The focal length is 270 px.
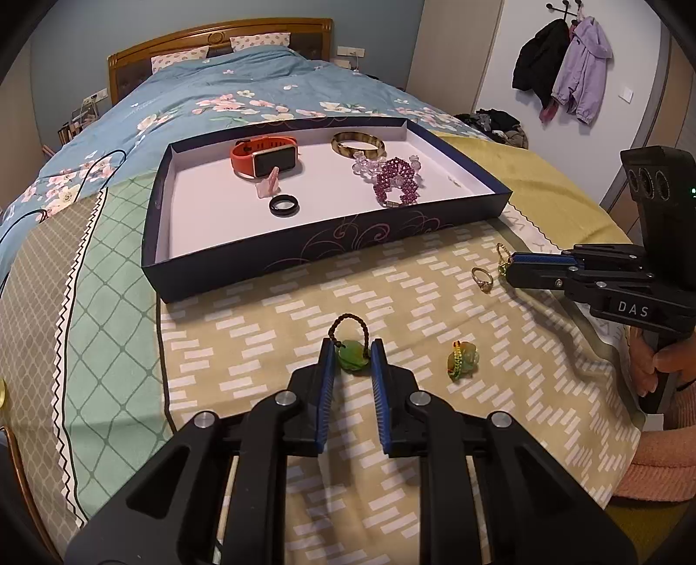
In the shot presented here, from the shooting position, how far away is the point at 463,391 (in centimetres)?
12.4

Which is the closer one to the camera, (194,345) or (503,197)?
(194,345)

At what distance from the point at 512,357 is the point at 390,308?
0.085 m

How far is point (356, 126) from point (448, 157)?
11.9 centimetres

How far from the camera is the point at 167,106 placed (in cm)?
54.0

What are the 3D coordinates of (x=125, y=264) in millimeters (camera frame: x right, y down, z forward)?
(-162, -11, 142)

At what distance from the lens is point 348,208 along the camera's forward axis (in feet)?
0.681

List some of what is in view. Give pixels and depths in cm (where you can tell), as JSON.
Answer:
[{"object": "purple bead bracelet", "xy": [396, 183]}, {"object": "brown bangle", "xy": [357, 144]}, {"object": "orange watch", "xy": [265, 157], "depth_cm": 20.7}, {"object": "green jade pendant", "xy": [353, 357], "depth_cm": 12.6}, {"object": "black ring", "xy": [284, 205]}, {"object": "gold ring", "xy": [481, 278]}]

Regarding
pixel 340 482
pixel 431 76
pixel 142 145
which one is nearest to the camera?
pixel 340 482

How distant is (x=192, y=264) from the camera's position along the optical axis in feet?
0.401

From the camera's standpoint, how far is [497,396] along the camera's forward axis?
124mm

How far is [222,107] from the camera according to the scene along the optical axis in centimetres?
50.1

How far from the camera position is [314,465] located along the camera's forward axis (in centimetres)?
9.4

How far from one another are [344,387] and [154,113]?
0.925 m

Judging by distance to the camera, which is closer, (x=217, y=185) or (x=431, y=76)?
(x=217, y=185)

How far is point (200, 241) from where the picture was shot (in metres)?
0.166

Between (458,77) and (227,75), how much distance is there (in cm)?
173.1

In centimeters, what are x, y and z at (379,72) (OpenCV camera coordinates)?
(27.5, -197.8, 197.7)
